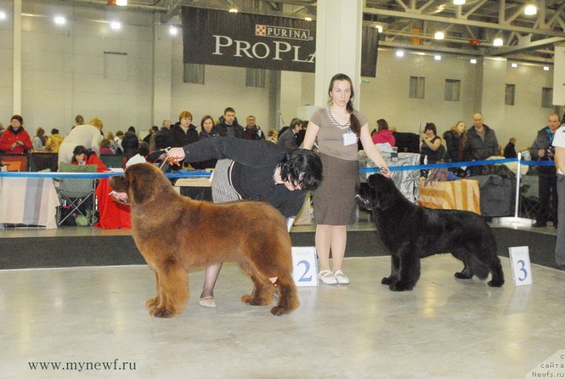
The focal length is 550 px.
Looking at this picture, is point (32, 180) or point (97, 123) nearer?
point (32, 180)

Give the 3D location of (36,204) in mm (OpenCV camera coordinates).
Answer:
(-3317, 200, 7477)

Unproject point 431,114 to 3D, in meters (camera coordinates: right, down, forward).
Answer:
(5.92, -2.98, 22.11)

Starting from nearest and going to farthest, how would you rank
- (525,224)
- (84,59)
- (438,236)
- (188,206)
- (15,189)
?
(188,206) → (438,236) → (15,189) → (525,224) → (84,59)

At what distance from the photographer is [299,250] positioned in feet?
14.0

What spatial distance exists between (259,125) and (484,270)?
48.6 feet

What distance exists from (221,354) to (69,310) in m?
1.26

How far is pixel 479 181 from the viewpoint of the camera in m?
8.93

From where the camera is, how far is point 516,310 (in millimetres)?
3723

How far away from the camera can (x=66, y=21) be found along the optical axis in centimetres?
1645

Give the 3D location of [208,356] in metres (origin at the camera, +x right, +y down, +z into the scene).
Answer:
(-0.36, 0.81, 2.71)

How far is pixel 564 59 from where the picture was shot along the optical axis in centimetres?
833

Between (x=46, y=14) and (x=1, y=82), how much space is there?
7.78 feet

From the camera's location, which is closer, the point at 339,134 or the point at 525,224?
the point at 339,134

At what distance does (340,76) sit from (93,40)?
14.6 m

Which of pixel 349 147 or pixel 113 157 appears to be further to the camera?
pixel 113 157

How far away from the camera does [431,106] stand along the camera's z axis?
22.1m

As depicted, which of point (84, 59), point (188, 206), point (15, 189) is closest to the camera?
point (188, 206)

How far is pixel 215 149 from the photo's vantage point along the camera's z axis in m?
3.19

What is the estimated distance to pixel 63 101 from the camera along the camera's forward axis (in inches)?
659

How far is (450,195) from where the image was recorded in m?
8.45

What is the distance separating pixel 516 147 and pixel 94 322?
22636 millimetres

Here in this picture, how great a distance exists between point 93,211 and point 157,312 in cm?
493
